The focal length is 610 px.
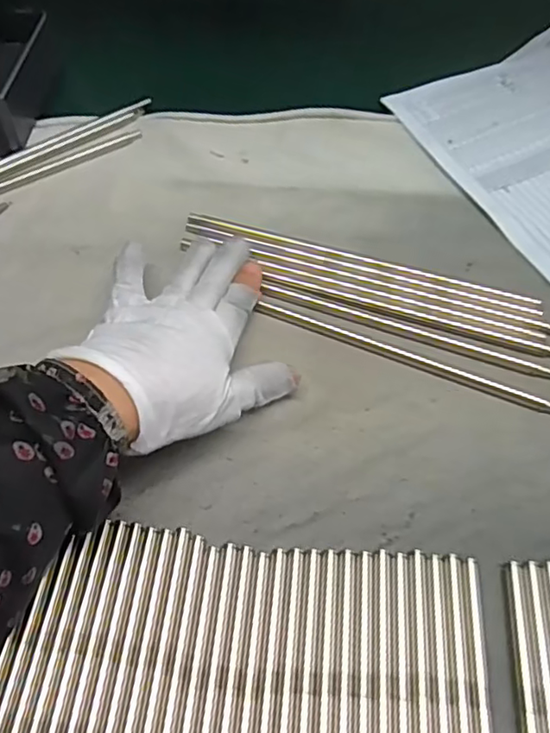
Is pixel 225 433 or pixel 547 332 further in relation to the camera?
pixel 547 332

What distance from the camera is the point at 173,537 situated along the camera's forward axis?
292 mm

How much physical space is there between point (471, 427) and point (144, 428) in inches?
6.80

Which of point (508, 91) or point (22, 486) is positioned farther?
point (508, 91)

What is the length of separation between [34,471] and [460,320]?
256 mm

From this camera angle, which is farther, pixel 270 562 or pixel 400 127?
pixel 400 127

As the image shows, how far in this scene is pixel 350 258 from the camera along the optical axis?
39.5cm

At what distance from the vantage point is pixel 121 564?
285 millimetres

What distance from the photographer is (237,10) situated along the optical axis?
706mm

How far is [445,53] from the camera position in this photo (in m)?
0.756

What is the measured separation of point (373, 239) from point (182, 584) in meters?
0.247

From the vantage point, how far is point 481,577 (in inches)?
11.20

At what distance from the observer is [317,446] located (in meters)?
0.321

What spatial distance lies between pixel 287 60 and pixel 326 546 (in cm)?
65.3

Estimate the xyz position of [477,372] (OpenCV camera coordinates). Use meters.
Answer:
(0.113, 0.003, 0.351)

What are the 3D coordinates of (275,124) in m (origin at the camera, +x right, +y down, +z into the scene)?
(0.000, -0.185, 0.466)

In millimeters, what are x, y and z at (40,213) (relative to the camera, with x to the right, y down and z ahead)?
(-170, -110, 426)

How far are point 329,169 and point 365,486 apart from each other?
0.242m

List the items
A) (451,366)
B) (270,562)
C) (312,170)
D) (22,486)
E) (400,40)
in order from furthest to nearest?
(400,40) → (312,170) → (451,366) → (270,562) → (22,486)

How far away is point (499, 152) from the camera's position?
0.448m

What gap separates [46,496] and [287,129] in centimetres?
34.1

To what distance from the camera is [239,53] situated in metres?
0.734

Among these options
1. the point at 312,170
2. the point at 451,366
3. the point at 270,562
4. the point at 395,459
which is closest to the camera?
the point at 270,562
